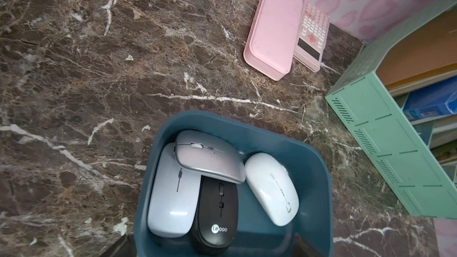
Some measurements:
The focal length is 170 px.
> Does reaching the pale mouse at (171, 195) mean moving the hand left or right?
Left.
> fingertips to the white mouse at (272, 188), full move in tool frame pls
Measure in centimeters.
Right: 9 cm / down: 7 cm / forward: 13 cm.
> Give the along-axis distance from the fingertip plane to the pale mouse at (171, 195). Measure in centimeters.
Approx. 9 cm.
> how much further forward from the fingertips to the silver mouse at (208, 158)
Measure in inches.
Approx. 5 in.
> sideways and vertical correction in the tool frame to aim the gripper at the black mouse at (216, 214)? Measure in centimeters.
Right: 1 cm / down: 8 cm.
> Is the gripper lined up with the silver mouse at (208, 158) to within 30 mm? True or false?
True.
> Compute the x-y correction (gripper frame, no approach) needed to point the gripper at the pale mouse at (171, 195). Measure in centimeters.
Left: 5 cm / down: 5 cm.
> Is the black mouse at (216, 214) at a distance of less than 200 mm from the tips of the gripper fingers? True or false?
True.
